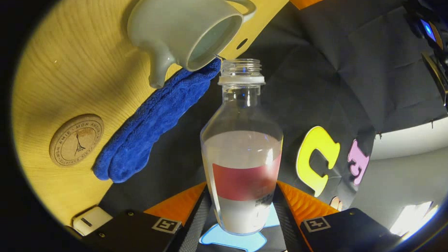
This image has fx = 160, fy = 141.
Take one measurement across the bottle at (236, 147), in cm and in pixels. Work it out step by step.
True size ≈ 5.0 cm
Opposite edges: (201, 147), (281, 147)
Size in the image = 281 - 201 = 80 px
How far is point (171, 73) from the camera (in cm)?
24.6
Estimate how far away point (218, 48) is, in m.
0.14
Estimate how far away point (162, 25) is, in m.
0.07
